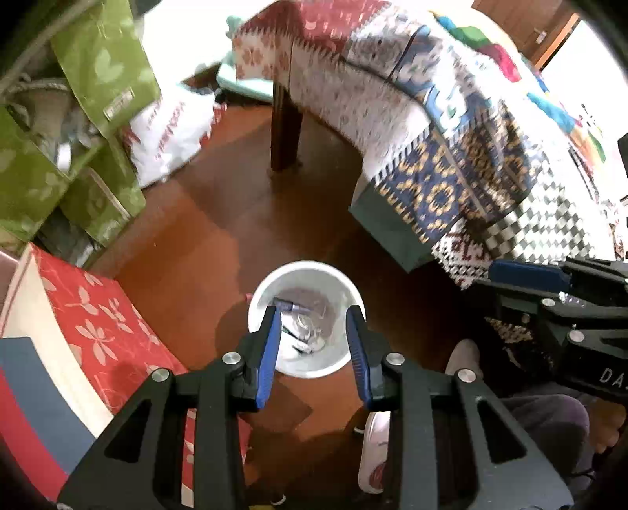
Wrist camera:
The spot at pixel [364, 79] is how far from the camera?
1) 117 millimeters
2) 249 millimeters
2
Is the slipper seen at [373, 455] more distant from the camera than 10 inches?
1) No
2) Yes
2
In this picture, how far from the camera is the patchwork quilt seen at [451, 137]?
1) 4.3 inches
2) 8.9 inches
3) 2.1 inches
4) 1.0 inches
2
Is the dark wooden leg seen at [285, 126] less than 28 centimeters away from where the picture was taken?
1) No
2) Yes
1
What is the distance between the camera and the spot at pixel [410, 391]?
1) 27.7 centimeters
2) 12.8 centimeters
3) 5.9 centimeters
3
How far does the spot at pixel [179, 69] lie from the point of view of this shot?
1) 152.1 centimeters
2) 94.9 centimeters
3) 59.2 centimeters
3
